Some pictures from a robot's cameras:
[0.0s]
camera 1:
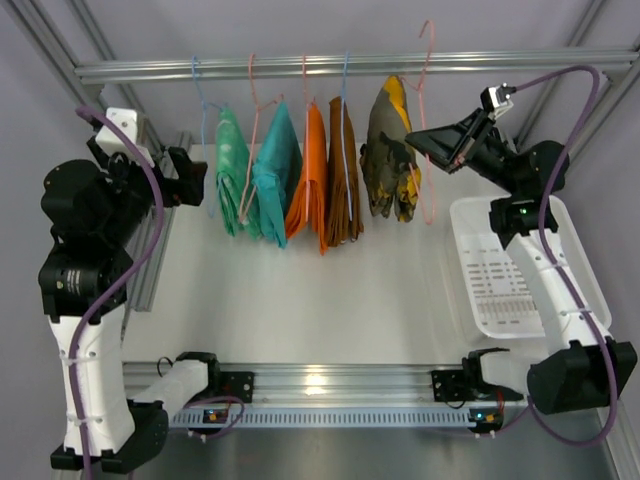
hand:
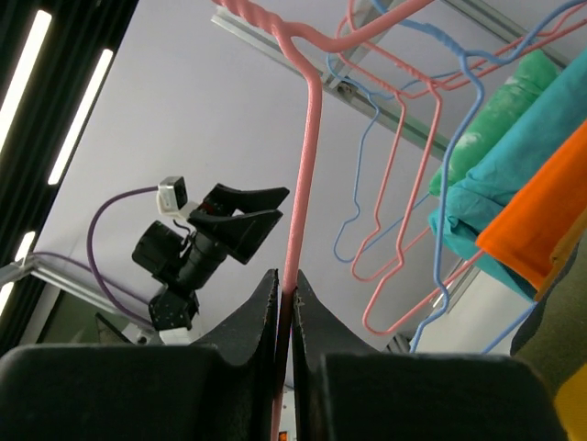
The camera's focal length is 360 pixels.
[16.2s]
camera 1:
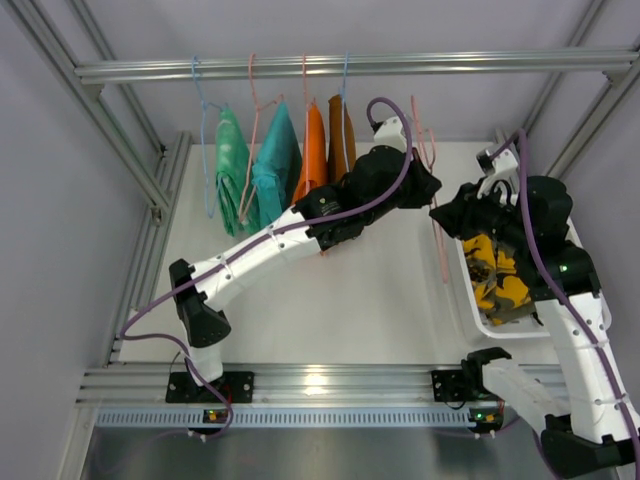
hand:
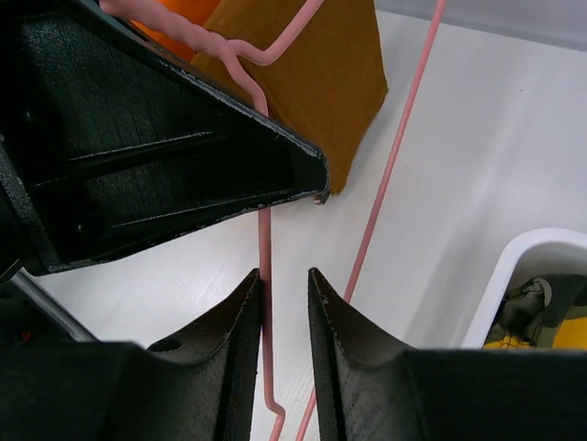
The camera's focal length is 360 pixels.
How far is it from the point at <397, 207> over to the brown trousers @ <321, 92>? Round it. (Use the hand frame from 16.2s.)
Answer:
about 19 cm
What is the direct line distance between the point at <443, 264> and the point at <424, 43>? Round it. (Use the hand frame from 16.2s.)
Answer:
about 36 cm
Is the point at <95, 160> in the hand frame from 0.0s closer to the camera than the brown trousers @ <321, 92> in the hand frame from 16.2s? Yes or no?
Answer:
no
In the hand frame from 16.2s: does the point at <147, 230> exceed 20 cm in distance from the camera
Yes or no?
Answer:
no
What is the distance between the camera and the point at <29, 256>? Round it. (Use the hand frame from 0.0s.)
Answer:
about 87 cm
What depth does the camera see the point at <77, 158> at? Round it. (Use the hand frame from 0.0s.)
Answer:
about 82 cm
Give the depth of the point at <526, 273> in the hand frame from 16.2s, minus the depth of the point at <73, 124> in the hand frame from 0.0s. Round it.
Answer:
-239 cm
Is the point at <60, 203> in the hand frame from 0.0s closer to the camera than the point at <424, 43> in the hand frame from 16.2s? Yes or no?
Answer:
no
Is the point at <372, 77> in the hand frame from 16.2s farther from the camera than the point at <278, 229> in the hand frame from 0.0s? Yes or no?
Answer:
no
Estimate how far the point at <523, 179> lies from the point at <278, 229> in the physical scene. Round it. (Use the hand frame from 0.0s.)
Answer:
about 55 cm
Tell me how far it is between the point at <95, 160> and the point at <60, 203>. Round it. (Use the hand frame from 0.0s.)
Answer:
about 14 cm
